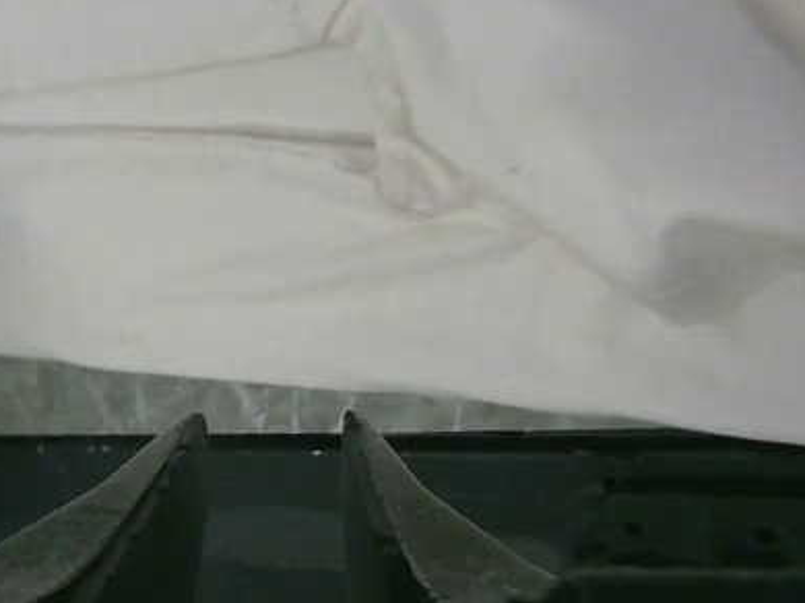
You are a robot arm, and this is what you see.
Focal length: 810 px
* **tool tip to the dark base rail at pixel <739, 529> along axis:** 40 millimetres.
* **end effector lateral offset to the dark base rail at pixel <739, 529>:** Right 148 millimetres.
